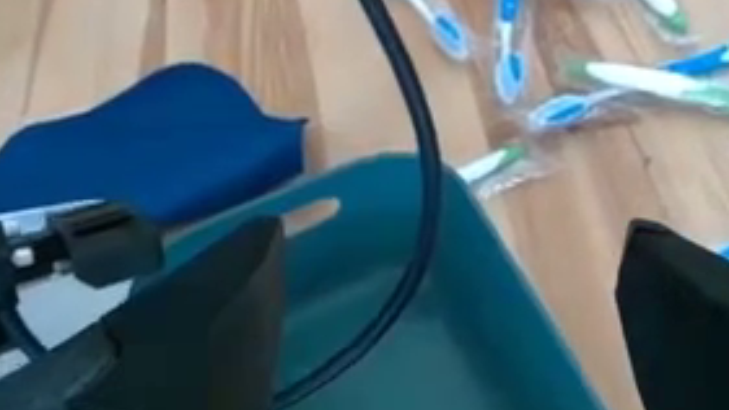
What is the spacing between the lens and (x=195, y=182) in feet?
1.438

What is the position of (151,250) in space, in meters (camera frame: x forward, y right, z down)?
(0.300, -0.074, 0.015)

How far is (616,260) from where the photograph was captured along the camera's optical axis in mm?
408

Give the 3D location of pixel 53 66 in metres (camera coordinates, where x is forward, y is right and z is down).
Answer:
(0.519, -0.194, -0.086)

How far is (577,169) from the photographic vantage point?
0.437 metres

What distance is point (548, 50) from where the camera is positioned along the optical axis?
48.3 centimetres

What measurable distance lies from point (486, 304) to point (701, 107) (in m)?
0.179

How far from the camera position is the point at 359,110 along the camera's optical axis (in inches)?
18.68

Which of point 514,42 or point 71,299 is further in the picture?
point 514,42

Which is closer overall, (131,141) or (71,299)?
(71,299)

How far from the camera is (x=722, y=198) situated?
1.373 ft

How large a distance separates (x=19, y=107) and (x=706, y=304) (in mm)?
488

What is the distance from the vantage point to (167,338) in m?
0.073

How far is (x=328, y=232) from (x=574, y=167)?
0.457 ft

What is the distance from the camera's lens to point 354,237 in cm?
39.3

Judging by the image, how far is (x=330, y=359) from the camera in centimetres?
38.2

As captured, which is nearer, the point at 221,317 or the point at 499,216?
the point at 221,317

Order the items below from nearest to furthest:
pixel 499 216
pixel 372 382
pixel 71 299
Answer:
pixel 71 299 → pixel 372 382 → pixel 499 216

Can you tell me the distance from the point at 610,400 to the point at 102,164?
28.8 centimetres

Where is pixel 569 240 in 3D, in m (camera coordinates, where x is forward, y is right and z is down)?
(0.417, 0.101, 0.017)

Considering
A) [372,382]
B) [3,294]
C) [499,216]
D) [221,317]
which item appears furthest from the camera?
[499,216]

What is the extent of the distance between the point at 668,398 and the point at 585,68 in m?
0.394
